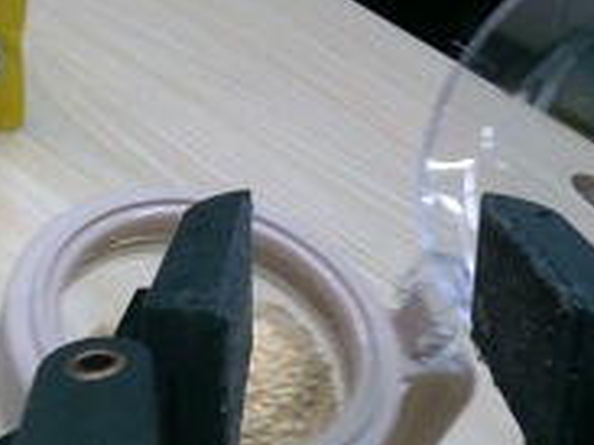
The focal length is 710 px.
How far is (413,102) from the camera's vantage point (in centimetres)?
49.0

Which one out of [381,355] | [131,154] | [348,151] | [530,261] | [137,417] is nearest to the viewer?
[137,417]

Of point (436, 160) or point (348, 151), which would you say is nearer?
point (436, 160)

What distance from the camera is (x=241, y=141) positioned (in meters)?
0.372

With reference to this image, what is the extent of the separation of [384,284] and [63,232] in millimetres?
198

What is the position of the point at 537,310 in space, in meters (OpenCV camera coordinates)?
(0.027, 0.010, 0.080)

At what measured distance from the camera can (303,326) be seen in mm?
167

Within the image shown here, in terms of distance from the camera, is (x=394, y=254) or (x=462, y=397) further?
(x=394, y=254)

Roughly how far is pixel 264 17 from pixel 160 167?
0.736 ft

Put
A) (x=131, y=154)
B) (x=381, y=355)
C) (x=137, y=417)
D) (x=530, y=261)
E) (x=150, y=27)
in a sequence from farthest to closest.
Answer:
1. (x=150, y=27)
2. (x=131, y=154)
3. (x=381, y=355)
4. (x=530, y=261)
5. (x=137, y=417)

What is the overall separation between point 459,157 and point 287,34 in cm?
36.4

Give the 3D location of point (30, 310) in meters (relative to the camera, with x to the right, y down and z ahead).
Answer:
(-0.048, 0.016, 0.127)

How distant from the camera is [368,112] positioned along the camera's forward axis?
453 mm

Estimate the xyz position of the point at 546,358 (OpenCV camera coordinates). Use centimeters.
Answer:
(2.7, 1.5, 7.8)

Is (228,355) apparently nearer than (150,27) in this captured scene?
Yes

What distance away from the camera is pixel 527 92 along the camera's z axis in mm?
157

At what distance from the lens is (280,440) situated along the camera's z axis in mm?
153

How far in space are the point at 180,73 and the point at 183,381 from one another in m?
0.350

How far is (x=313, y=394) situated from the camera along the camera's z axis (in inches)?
6.29

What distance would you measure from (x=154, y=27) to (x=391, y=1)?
1.837 meters

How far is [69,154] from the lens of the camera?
315 millimetres

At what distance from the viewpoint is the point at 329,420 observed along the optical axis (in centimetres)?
15.8

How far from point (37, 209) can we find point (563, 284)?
9.60 inches
